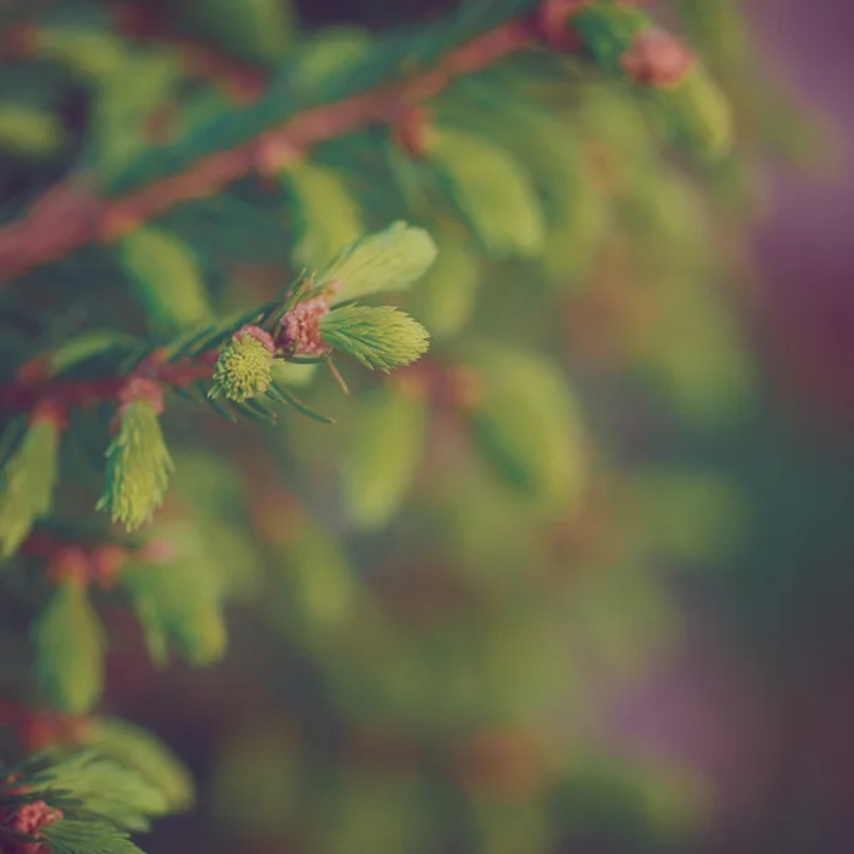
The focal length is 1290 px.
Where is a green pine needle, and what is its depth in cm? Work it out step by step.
Location: (137, 467)
Opposite edges: (128, 530), (144, 400)
Span in pixels = √((144 - 128)² + (530 - 400)²) = 131 px
Physical span ≈ 2.3 cm
Distance from the camera = focal length × physical span / span in pixels = 1290 × 2.3 / 131 = 22.6 cm
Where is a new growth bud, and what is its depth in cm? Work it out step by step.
Location: (244, 366)
Opposite edges: (227, 397), (264, 330)
Span in pixels = √((264 - 227)² + (397 - 330)²) = 77 px
Physical span ≈ 1.2 cm
Distance from the camera = focal length × physical span / span in pixels = 1290 × 1.2 / 77 = 20.1 cm
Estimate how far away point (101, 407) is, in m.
0.25
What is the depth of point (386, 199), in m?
0.31
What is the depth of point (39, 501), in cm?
24.8
